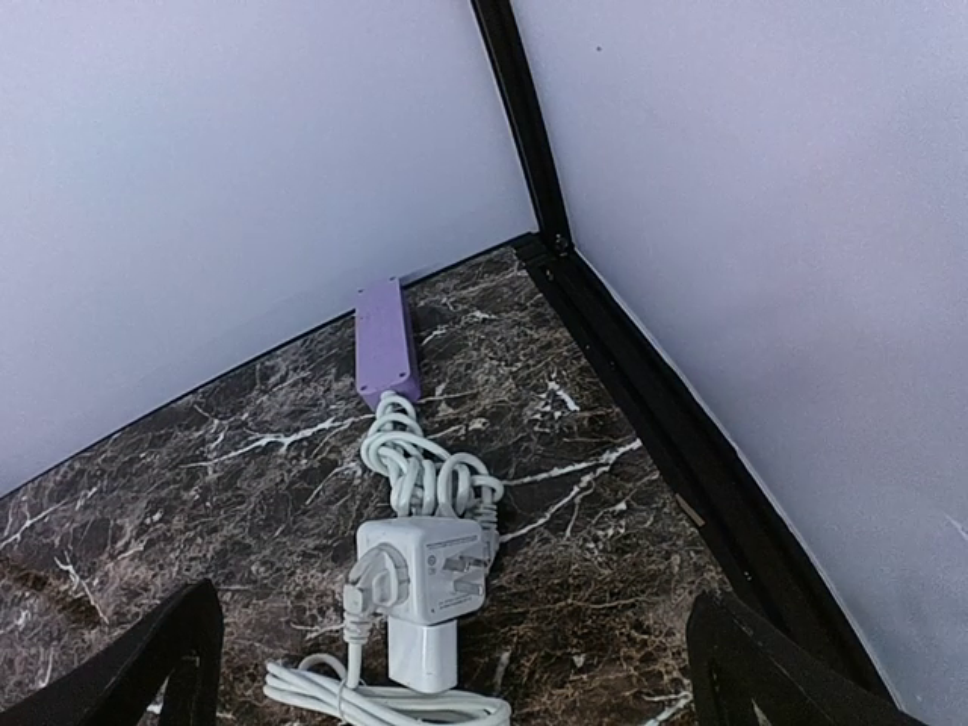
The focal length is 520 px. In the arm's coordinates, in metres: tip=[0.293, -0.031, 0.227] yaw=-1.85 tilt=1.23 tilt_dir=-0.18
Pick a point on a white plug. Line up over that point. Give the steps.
White plug: pixel (445, 551)
Going straight down, the gripper lands at: (585, 712)
Gap right in the picture ≈ -0.063 m
Gap up in the picture ≈ 0.090 m
Picture right, in the arm's axes = (cos(yaw), sin(yaw)) = (cos(-1.85), sin(-1.85)) = (-0.276, -0.961)
Picture up, in the arm's axes = (-sin(yaw), cos(yaw)) = (0.961, -0.276)
Move = gap right × picture right + gap up × picture up = -0.063 × (-0.276, -0.961) + 0.090 × (0.961, -0.276) = (0.104, 0.036) m
Target = tip + move = (0.293, -0.031) + (0.104, 0.036) = (0.397, 0.005) m
Length of the move = √(0.104² + 0.036²) = 0.110 m
Lined up already (within 0.02 m)? 0.110 ≥ 0.02, so no
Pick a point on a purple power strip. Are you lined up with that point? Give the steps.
Purple power strip: pixel (384, 339)
Going straight down, the gripper lands at: (585, 712)
Gap right in the picture ≈ -0.140 m
Gap up in the picture ≈ 0.317 m
Picture right, in the arm's axes = (cos(yaw), sin(yaw)) = (cos(-1.85), sin(-1.85)) = (-0.276, -0.961)
Picture up, in the arm's axes = (-sin(yaw), cos(yaw)) = (0.961, -0.276)
Move = gap right × picture right + gap up × picture up = -0.140 × (-0.276, -0.961) + 0.317 × (0.961, -0.276) = (0.343, 0.047) m
Target = tip + move = (0.293, -0.031) + (0.343, 0.047) = (0.636, 0.016) m
Length of the move = √(0.343² + 0.047²) = 0.346 m
Lined up (within 0.02 m)? 0.346 ≥ 0.02, so no
